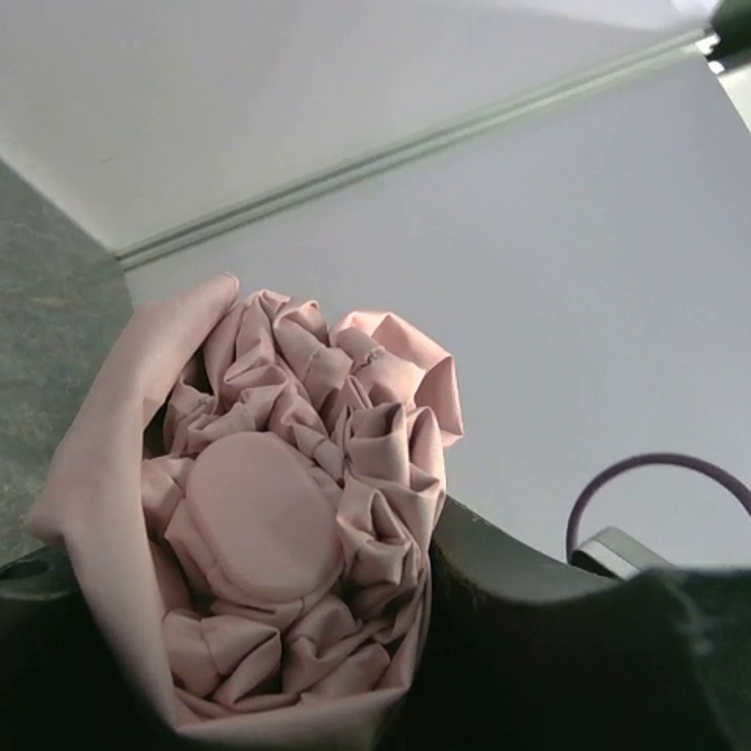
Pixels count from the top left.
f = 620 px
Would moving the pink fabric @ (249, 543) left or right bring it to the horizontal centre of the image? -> right
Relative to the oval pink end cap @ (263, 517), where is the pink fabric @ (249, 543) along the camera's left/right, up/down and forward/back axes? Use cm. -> left: 0.2 cm / down: 0.3 cm / back: 0.2 cm
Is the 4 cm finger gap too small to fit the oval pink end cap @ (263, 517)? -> no
